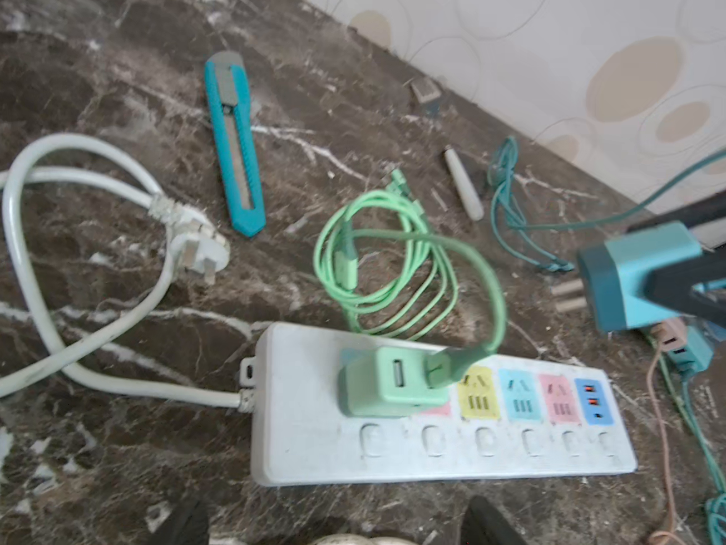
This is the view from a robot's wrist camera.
**Which way, right or left in the image, would the power strip near (438, 453) be shoved if the teal plug near (635, 281) were pushed straight into it?
1. right 2. left**
2. left

**In a mirror-image copy of this photo, is the green charger near (385, 378) to the right or left of the teal plug near (635, 281)?
1. right 2. left**
1. right

